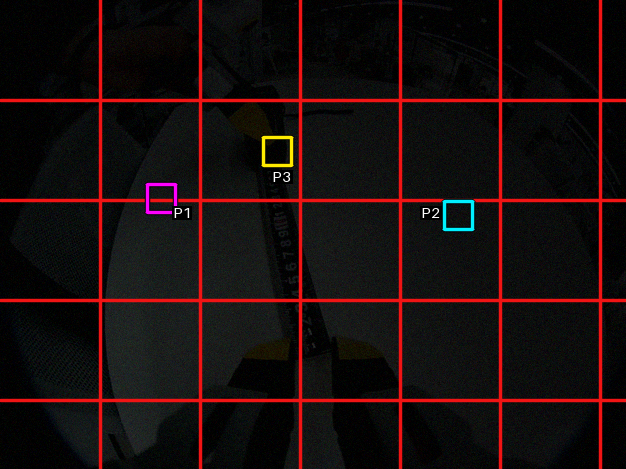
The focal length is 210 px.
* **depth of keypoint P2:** 0.20 m
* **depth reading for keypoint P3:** 0.20 m
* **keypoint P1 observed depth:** 0.19 m
